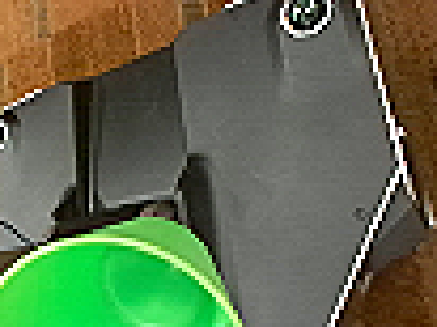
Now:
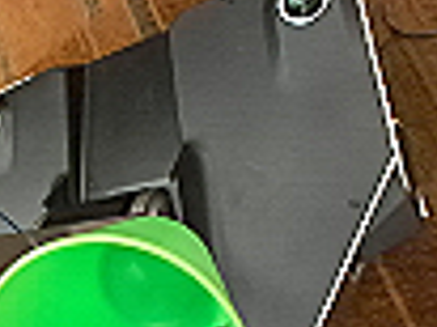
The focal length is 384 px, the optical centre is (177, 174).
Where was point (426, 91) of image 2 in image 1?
out of view
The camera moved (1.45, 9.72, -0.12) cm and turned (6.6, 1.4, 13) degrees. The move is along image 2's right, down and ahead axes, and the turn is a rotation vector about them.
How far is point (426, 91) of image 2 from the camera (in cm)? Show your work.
Same point in image 1: out of view, so can't triangulate
Depth ~ 61.2 cm
